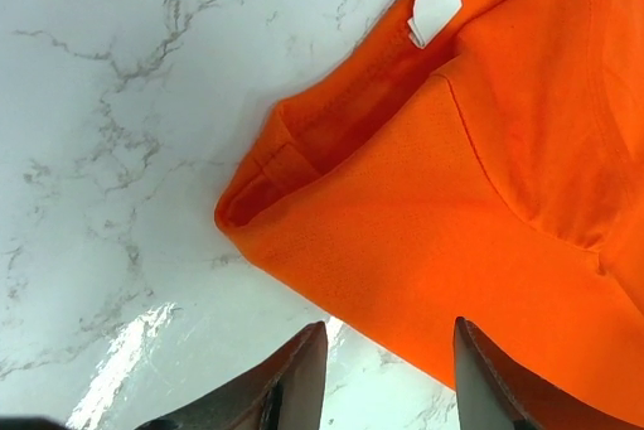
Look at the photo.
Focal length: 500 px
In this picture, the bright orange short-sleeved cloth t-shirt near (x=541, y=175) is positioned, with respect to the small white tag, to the right.
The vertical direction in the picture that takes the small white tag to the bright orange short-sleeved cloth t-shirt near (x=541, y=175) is down.
